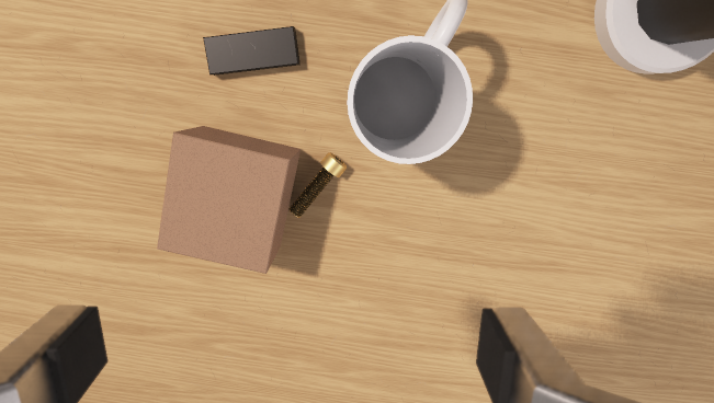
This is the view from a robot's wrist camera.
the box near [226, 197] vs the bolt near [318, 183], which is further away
The bolt.
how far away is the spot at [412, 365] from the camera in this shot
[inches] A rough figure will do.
Approximately 16 in.
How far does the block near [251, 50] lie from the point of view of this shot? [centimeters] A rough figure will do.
Approximately 35 cm.
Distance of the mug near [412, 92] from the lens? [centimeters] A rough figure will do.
Approximately 37 cm.
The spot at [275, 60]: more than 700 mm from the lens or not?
Nope.
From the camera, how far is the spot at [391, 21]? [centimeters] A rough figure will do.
Approximately 36 cm.
